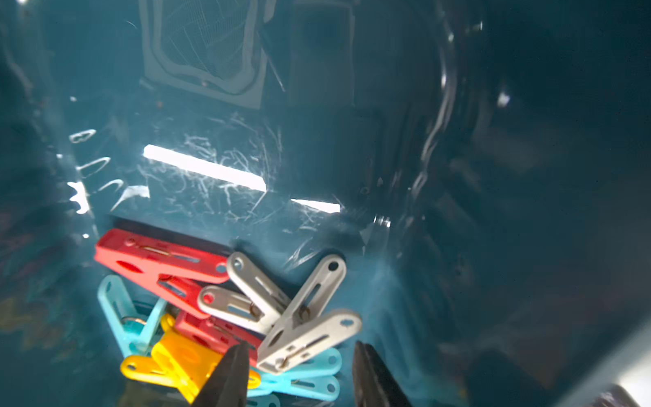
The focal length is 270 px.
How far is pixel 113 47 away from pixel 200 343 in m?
0.123

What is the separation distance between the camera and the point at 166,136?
95mm

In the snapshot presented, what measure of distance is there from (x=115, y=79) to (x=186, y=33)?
0.098 ft

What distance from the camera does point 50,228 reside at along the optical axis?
10.6cm

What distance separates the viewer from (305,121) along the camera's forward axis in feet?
0.305

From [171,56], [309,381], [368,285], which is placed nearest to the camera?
[171,56]

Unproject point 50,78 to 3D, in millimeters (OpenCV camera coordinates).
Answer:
(-93, -40, 84)

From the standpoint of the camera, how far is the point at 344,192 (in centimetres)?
10.6

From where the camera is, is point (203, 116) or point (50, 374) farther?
point (50, 374)

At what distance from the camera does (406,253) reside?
0.116 m

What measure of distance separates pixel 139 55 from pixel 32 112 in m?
0.049

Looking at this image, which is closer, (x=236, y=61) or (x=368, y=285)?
(x=236, y=61)

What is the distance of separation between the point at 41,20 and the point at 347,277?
138mm

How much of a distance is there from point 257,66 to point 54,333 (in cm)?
14.7

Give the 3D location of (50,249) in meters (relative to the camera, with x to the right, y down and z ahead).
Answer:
(-0.119, 0.018, 0.108)

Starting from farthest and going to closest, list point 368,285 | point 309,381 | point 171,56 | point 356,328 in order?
point 309,381 → point 368,285 → point 356,328 → point 171,56

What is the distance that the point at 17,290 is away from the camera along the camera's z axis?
0.329 feet

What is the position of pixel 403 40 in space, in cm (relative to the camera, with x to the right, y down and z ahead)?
(2.2, -4.5, 8.3)

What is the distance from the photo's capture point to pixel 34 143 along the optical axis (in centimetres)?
9.4

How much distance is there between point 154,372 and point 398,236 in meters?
0.139

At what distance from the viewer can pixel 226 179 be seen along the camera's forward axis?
103 millimetres

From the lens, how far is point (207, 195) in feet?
0.351

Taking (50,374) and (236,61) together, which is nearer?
(236,61)
